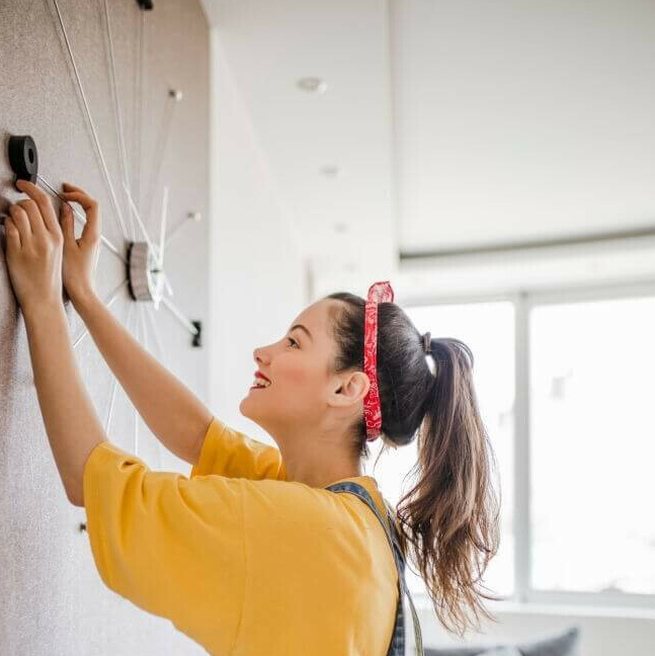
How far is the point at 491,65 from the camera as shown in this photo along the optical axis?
2363mm

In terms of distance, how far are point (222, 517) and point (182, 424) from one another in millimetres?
408

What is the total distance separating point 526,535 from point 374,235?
2254mm

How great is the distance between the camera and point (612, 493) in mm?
4645

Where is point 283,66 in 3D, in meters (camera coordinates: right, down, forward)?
(-0.13, -0.78, 2.21)

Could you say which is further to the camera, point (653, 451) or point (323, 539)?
point (653, 451)

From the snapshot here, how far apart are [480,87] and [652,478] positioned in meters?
3.07

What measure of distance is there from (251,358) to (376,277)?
2182 millimetres

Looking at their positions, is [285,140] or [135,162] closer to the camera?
[135,162]

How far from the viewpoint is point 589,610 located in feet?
14.0

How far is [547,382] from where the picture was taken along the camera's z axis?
15.8ft

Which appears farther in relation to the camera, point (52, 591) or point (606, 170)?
point (606, 170)

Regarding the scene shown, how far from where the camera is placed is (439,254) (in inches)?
175

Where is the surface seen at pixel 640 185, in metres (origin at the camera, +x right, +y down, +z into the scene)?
(1.45, -0.66, 3.45)

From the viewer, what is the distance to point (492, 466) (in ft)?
4.10

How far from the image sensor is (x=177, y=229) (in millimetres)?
1533

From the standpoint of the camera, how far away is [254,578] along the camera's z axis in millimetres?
797

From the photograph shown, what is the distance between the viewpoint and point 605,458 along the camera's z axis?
4.67m

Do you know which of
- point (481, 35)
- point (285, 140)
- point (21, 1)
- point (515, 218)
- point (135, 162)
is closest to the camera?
point (21, 1)

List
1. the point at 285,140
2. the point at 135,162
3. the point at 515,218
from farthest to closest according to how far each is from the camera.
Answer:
the point at 515,218, the point at 285,140, the point at 135,162

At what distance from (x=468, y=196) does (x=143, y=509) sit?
3.07 m

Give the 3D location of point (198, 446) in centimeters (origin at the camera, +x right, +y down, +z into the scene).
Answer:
(-21, 19, 120)

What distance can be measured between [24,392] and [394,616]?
21.3 inches
